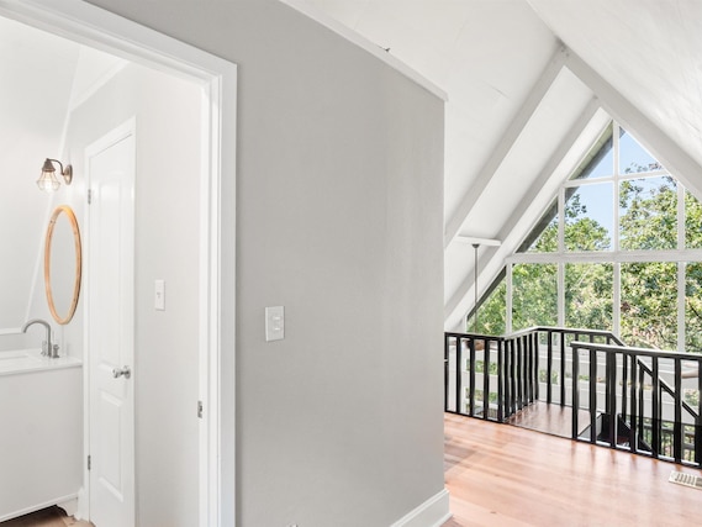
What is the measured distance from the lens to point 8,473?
2.58 metres

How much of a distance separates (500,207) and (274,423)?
498 cm

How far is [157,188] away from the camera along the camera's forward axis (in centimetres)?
204

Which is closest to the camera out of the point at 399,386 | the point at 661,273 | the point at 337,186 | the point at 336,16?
the point at 337,186

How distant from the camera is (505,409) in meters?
4.37

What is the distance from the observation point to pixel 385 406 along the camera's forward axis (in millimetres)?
2230

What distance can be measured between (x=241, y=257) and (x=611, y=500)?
2716 millimetres

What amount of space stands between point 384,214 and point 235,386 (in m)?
1.09

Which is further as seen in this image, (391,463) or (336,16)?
(336,16)

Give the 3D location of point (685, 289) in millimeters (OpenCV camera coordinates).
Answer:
(4186, 325, 5648)

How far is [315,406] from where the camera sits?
1.85 metres

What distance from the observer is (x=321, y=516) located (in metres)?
1.88

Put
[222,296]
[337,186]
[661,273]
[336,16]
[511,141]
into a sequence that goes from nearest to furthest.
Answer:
[222,296], [337,186], [336,16], [511,141], [661,273]

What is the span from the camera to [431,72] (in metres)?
3.50

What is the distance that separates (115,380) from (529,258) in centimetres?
596

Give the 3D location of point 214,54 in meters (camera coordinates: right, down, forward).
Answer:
(-0.44, -0.67, 1.50)

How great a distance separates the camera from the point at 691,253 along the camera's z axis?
553cm

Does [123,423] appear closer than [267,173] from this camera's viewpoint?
No

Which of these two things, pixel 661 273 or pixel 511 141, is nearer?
pixel 511 141

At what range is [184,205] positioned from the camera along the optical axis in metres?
1.87

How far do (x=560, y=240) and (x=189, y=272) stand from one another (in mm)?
5998

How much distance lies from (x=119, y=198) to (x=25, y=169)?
3.69ft

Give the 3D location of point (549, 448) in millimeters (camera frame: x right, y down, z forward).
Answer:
(1583, 1474, 3624)
